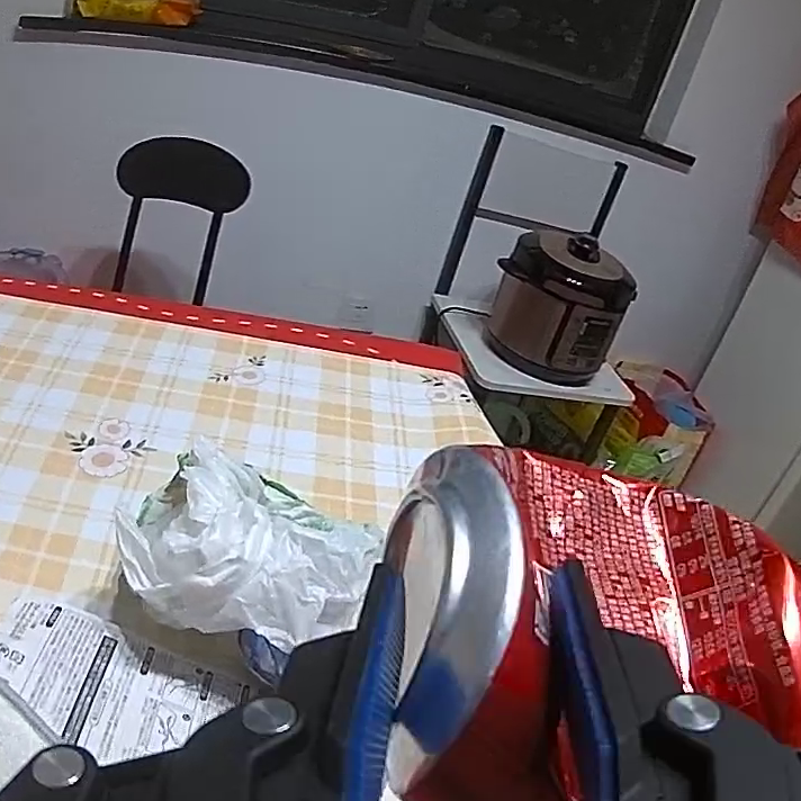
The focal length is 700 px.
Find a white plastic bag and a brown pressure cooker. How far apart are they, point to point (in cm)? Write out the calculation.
White plastic bag: at (216, 555), depth ≈ 28.9 cm
Brown pressure cooker: at (560, 300), depth ≈ 133.0 cm
Gap in the image plane ≈ 39.9 cm
Depth gap = 133.0 - 28.9 = 104.1 cm
Distance = √(gap in the image plane² + depth gap²) = √(39.9² + 104.1²) = 111.5 cm
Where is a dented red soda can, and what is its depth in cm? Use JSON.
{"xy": [754, 630], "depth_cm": 11.8}
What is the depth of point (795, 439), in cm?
156.5
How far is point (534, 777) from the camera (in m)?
0.096
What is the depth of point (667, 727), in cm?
7.3
